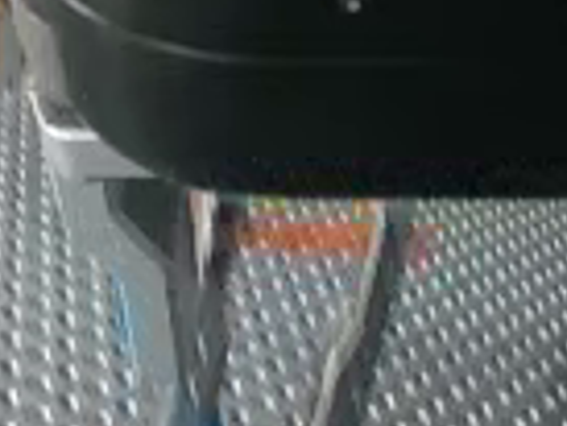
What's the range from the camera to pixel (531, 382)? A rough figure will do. about 51 cm
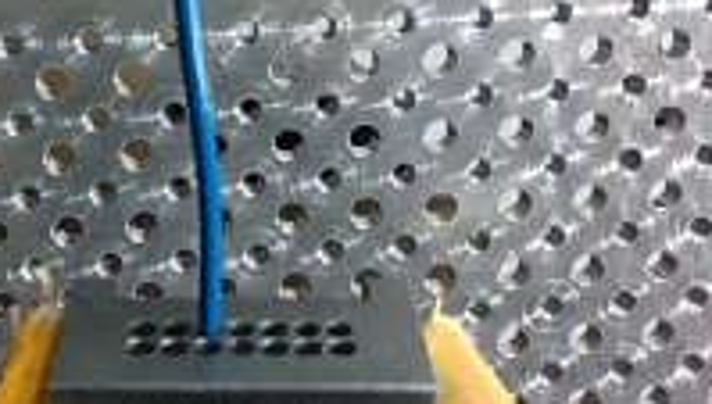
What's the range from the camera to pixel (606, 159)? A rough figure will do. about 30 cm
